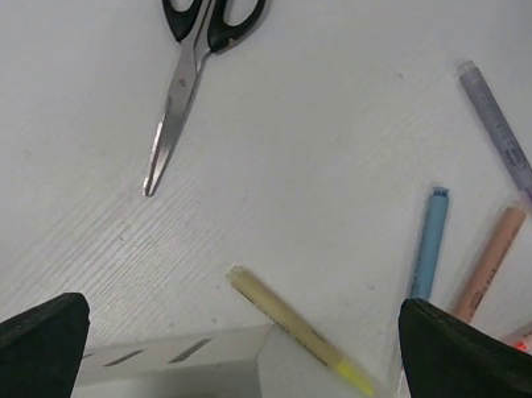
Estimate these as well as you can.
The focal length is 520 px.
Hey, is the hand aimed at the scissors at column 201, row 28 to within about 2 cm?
No
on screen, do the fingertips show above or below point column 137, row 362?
Above
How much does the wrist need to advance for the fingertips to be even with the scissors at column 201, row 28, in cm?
21.9 cm
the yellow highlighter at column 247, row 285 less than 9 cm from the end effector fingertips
No
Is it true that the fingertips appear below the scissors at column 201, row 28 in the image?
Yes
